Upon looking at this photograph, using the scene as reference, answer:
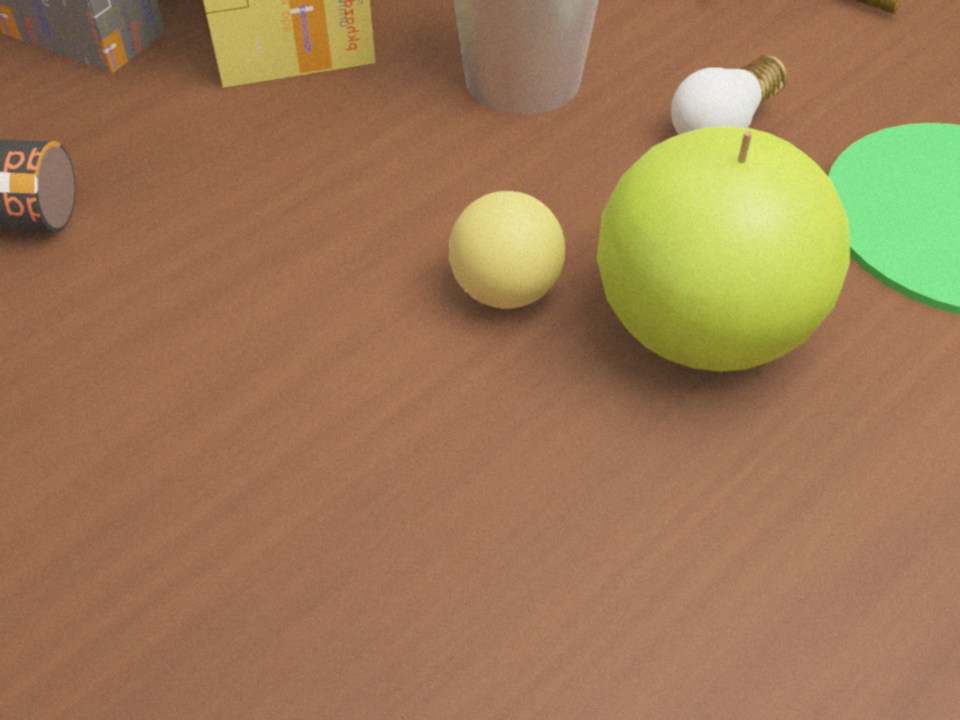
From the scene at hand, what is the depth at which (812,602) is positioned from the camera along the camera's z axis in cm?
30.0

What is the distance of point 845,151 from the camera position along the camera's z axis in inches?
16.59

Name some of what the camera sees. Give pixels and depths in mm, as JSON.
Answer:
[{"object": "ball", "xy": [506, 249], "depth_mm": 343}]

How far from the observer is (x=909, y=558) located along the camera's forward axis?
1.013 feet

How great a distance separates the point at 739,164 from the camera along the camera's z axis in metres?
0.311

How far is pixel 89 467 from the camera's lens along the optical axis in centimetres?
33.0

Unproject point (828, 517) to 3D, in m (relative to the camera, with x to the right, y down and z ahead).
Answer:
(0.105, 0.047, 0.318)

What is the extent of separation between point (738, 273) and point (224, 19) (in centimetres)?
24.7

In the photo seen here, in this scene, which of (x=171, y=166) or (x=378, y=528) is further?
(x=171, y=166)

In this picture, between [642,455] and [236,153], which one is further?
[236,153]

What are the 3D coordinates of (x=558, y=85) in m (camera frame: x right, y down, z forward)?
(0.032, -0.113, 0.435)

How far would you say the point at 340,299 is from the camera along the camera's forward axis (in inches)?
14.79

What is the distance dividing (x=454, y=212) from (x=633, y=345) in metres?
0.091

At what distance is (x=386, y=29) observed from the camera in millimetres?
484

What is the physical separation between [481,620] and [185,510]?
0.096 metres

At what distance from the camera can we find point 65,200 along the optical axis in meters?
0.397

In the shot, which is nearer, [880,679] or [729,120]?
[880,679]

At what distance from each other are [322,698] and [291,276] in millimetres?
159
